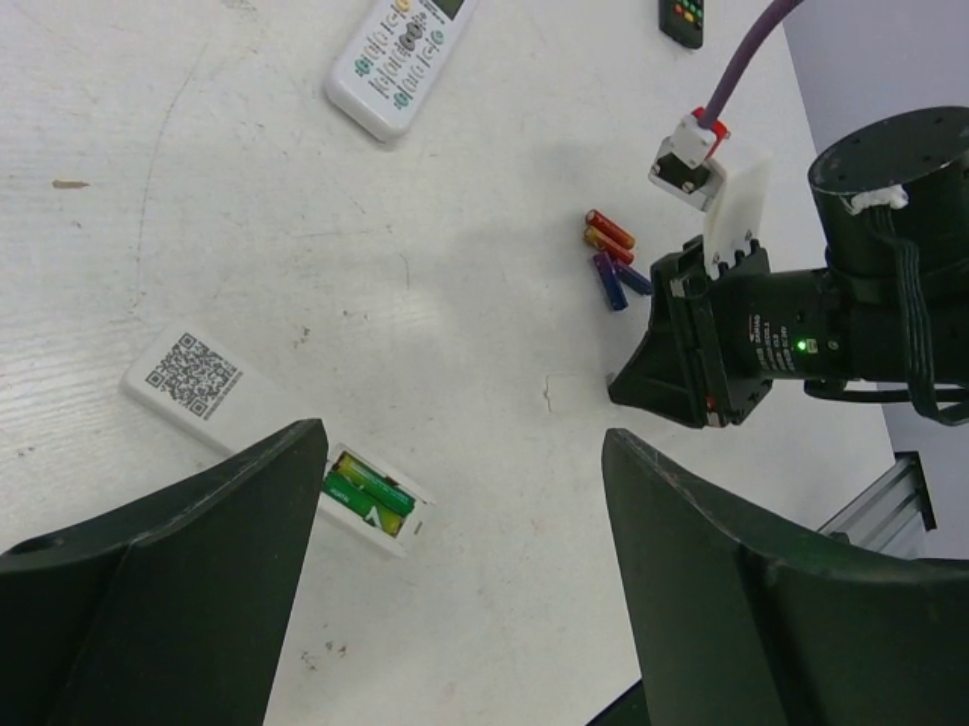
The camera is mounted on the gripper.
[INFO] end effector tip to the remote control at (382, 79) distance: 9.5 inches
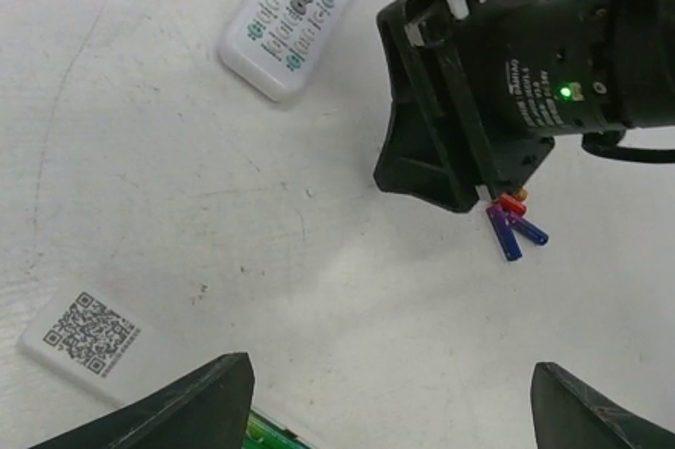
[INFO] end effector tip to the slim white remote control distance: 9.7 inches
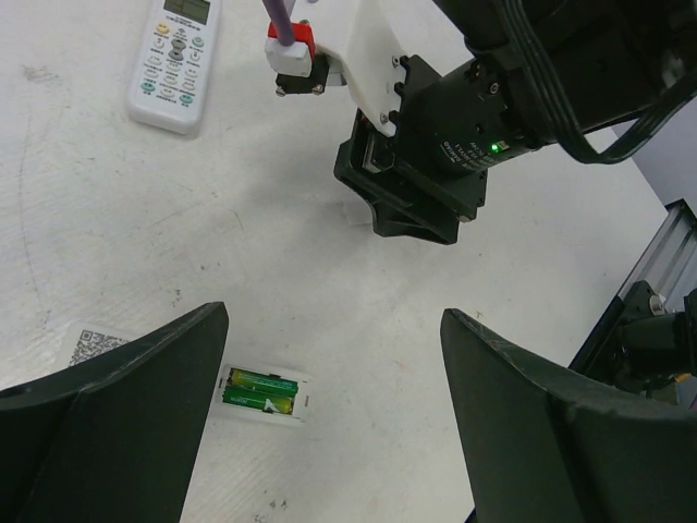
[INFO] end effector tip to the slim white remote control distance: 10.1 inches
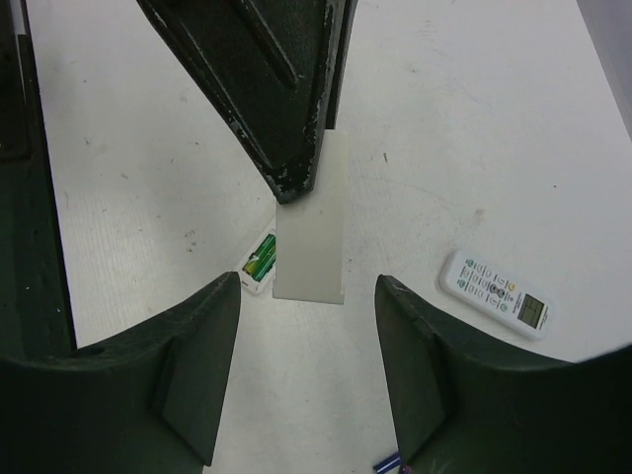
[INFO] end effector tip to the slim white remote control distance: 13.4 inches
